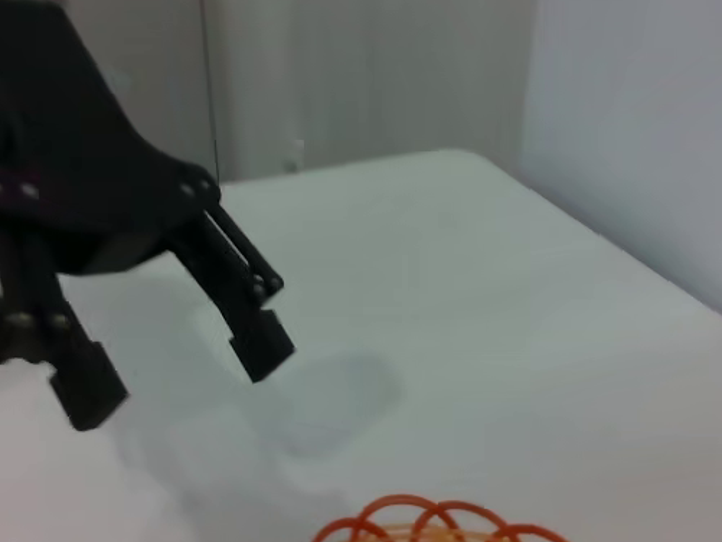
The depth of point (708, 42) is 23.6 inches.
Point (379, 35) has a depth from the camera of 43.3 inches.
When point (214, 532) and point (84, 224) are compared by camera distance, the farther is point (214, 532).
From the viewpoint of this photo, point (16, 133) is 10.7 inches away.
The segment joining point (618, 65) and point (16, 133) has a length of 20.5 inches.
